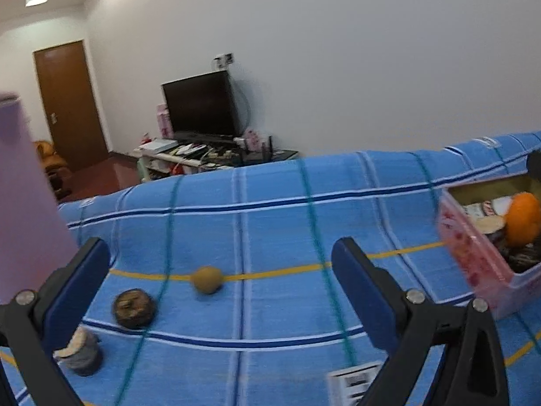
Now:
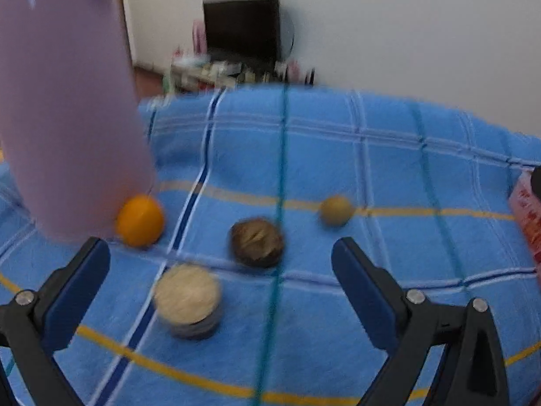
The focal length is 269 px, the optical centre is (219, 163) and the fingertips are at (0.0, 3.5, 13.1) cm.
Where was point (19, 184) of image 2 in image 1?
out of view
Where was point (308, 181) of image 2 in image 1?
[190, 256]
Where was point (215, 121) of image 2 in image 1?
[122, 212]
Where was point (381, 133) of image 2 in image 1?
[260, 203]
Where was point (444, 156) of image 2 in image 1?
[341, 203]
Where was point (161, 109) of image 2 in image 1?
[88, 205]
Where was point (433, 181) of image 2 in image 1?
[322, 234]
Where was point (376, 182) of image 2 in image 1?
[254, 248]
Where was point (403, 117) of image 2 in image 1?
[290, 181]
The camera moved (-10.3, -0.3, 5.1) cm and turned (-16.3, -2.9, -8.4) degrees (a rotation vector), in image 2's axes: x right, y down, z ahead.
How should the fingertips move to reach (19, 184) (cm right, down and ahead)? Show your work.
Same point in image 1: out of view, so can't triangulate
Estimated depth: about 17.1 cm
Right of the camera: about -16.0 cm
Down from the camera: about 1.7 cm
From the fingertips = (right, down, depth) - fingertips = (-16.0, 1.7, 17.1) - (0.0, 3.5, 13.1) = (-16.0, -1.8, 4.0) cm
Between the fingers? no
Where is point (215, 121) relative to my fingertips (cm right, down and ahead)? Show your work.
Same point in image 1: (122, 212)
Lens distortion: too large to triangulate
Estimated depth: about 27.6 cm
Right of the camera = (x - centre x) * depth / focal length = (215 - 219) * 27.6 / 269 = -0.4 cm
Down from the camera = (y - centre y) * depth / focal length = (121 - 163) * 27.6 / 269 = -4.3 cm
From the fingertips = (right, down, depth) - fingertips = (-0.4, -4.3, 27.6) - (0.0, 3.5, 13.1) = (-0.4, -7.8, 14.5) cm
Between the fingers? no
